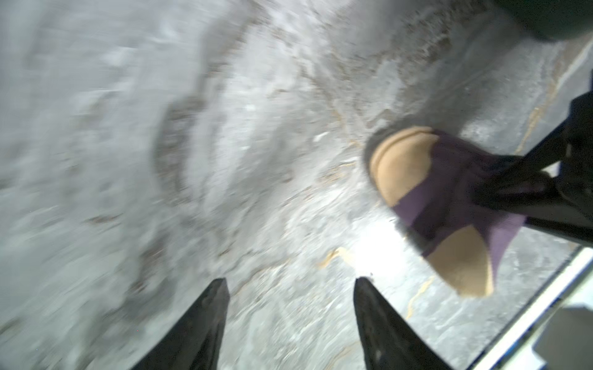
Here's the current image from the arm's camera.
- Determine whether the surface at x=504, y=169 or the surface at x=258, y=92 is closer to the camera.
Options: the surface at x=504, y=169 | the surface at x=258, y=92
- the surface at x=504, y=169
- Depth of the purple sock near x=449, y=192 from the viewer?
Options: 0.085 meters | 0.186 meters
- 0.186 meters
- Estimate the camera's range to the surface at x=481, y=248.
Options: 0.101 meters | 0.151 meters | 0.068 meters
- 0.151 meters
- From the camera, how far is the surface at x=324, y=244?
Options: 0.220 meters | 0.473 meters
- 0.220 meters
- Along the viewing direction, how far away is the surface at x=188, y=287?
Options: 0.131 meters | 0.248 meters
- 0.248 meters
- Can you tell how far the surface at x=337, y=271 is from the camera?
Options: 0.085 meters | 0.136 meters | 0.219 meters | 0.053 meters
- 0.219 meters
